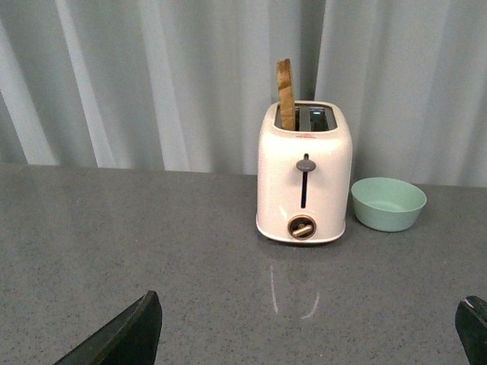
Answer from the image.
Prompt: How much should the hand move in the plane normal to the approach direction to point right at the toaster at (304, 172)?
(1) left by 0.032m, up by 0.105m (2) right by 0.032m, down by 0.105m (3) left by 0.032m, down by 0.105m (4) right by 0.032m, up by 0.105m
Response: (2) right by 0.032m, down by 0.105m

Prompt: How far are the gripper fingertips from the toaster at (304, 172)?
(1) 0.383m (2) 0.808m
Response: (1) 0.383m

